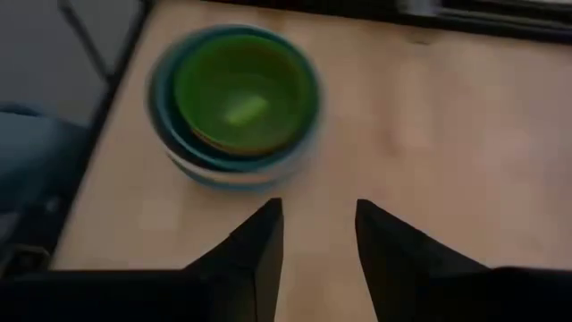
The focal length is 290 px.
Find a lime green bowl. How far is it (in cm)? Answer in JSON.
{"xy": [245, 90], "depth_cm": 28.8}
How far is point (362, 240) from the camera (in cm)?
9.4
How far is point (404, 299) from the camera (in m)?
0.066
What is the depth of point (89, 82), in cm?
42.6
